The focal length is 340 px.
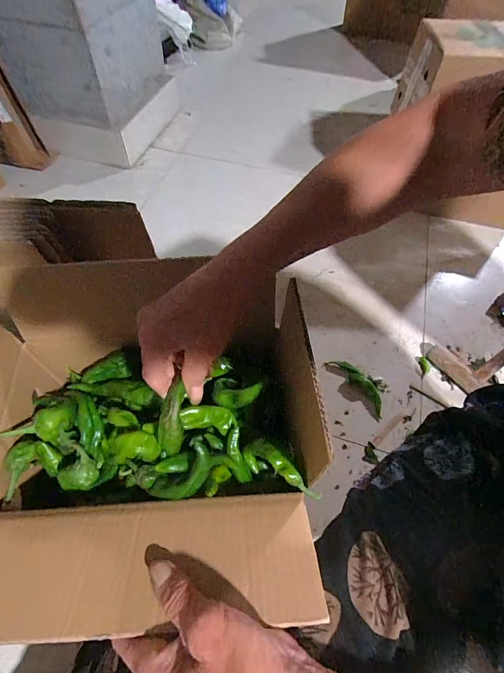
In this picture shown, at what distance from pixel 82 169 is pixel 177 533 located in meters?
1.316

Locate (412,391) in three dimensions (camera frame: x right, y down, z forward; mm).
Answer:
(331, 114, 710)

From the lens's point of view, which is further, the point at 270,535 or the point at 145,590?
the point at 270,535

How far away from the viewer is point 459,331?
0.819m

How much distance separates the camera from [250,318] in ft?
1.272

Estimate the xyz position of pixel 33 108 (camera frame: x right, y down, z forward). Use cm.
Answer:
(-67.8, -70.4, 106.6)

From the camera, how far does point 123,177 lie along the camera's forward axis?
1247 mm

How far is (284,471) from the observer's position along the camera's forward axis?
0.306m

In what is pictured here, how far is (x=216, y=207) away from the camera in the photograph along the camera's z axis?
1.358 metres

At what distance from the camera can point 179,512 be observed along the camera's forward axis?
0.291 m

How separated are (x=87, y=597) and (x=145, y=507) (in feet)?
0.233

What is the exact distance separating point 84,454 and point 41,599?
121 mm

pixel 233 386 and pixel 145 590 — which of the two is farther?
pixel 233 386

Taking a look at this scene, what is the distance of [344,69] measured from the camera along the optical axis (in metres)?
2.197

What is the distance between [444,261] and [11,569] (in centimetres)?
108.9

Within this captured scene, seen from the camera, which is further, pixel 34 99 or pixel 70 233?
pixel 34 99

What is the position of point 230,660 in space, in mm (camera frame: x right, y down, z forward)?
(-12, 183, 188)

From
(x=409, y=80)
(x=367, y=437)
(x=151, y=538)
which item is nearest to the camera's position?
(x=151, y=538)

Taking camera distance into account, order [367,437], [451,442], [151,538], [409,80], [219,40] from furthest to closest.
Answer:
[219,40] > [409,80] > [367,437] > [451,442] > [151,538]

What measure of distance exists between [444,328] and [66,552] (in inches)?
32.89

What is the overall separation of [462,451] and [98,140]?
132.1cm

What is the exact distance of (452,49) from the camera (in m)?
0.813

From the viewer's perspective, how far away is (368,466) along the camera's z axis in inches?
24.47
